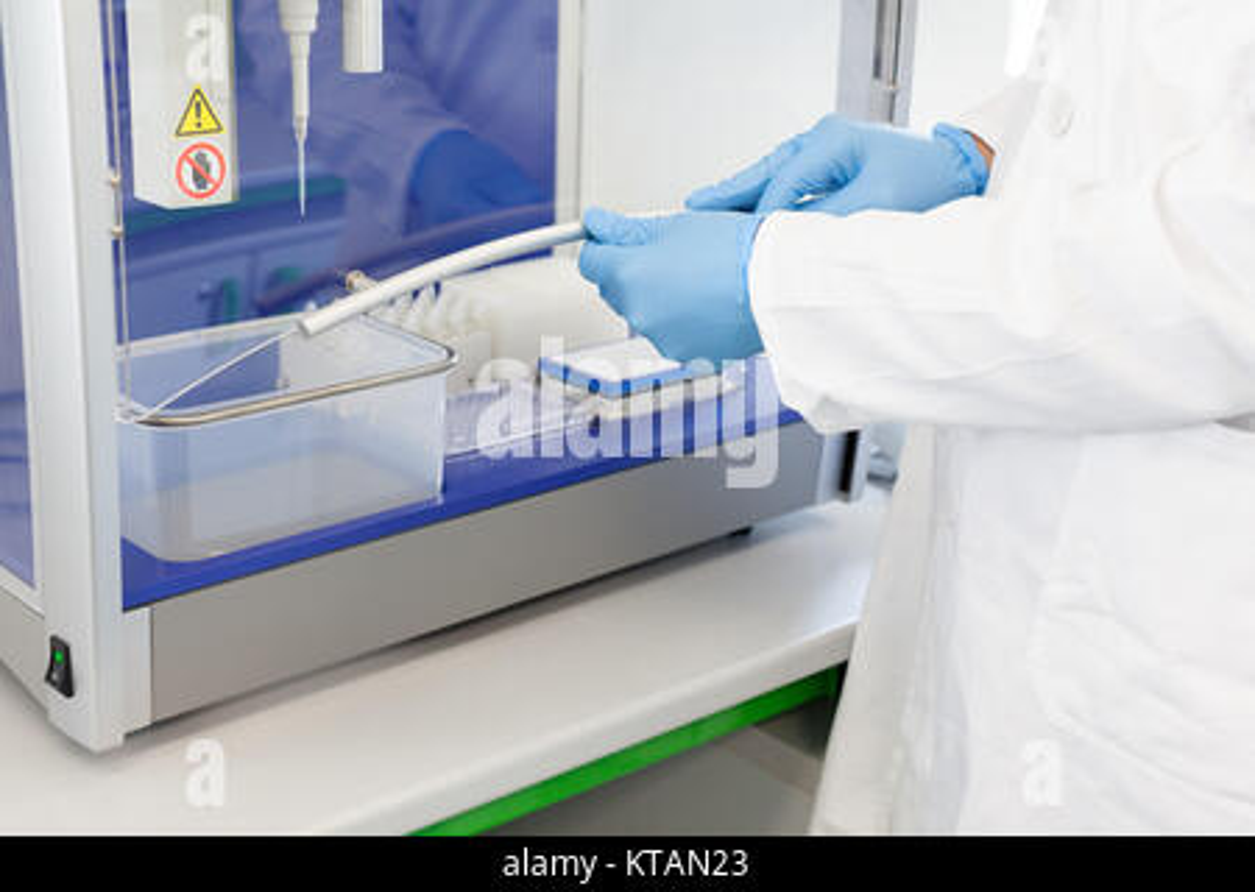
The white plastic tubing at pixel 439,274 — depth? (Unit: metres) The white plastic tubing at pixel 439,274 sits about 1.296 metres away.
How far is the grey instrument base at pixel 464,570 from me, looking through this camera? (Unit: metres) 1.402 metres, roughly.
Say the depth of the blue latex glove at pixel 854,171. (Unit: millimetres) 1449 millimetres, roughly.
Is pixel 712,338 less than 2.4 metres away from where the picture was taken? Yes.
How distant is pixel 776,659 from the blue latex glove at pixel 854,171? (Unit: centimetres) Close to 29.8 centimetres.
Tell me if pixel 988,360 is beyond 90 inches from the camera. No.
